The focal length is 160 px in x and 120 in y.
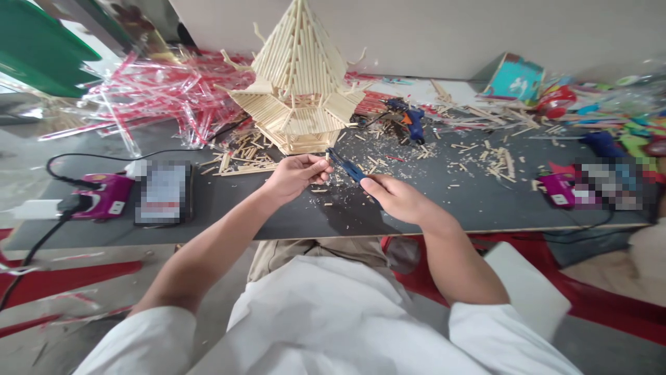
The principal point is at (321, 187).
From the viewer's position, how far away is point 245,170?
1.119 feet

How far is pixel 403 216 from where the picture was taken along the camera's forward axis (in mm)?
215

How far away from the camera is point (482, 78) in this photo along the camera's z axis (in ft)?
1.700

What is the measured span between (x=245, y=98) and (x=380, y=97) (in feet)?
1.077

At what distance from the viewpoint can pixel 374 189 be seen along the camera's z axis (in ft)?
0.780

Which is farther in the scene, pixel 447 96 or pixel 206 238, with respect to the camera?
pixel 447 96

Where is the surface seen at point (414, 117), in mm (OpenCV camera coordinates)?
(217, -218, 383)

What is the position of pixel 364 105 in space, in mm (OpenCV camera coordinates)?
(108, -275, 411)

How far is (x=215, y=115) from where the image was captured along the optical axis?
1.235 ft

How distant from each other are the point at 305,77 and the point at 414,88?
0.460 metres

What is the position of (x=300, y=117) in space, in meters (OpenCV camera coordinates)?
(-0.036, -0.156, 0.273)

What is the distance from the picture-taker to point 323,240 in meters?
0.399

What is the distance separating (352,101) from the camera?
1.005 feet

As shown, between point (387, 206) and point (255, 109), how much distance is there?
29.5 centimetres

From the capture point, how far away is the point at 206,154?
0.353 metres

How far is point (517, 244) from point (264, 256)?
936 millimetres

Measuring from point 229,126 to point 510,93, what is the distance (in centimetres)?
80.5

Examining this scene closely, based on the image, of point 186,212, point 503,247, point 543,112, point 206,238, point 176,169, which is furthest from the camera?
point 543,112

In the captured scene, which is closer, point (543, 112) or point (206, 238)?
point (206, 238)

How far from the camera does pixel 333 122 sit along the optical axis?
278 mm

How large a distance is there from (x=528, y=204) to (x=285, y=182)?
1.761ft

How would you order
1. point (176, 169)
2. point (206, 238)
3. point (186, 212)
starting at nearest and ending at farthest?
point (206, 238), point (186, 212), point (176, 169)

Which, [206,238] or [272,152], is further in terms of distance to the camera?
[272,152]
